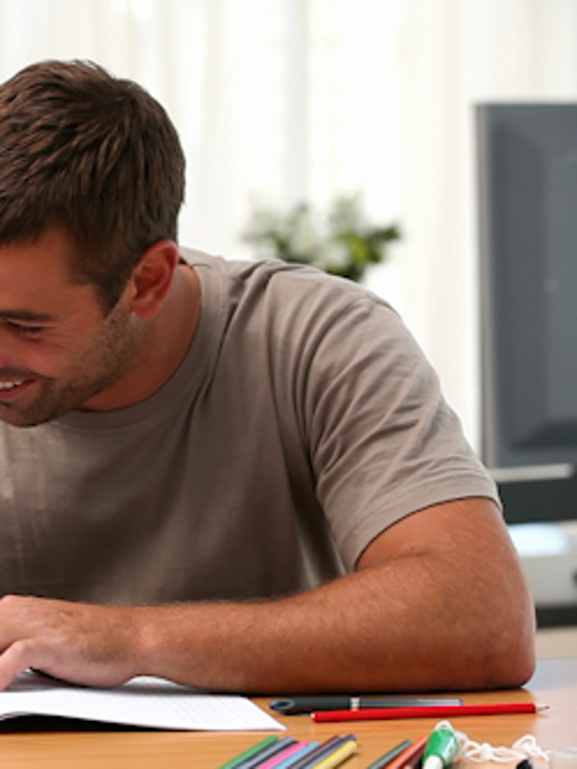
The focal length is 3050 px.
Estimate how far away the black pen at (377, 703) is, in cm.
204.4
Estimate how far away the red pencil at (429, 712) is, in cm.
203.5
